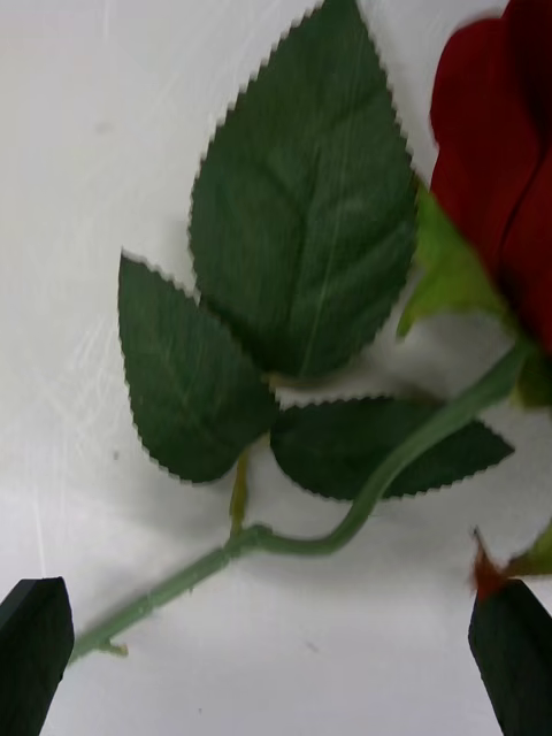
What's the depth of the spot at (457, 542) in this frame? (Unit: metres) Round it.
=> 0.12 metres.
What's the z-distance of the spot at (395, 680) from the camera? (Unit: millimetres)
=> 135 millimetres.
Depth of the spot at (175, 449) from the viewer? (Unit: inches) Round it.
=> 4 inches.
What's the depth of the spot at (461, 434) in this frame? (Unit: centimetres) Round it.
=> 11 centimetres.
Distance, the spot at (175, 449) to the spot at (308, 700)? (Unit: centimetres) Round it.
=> 10 centimetres.
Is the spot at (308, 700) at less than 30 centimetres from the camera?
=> Yes.
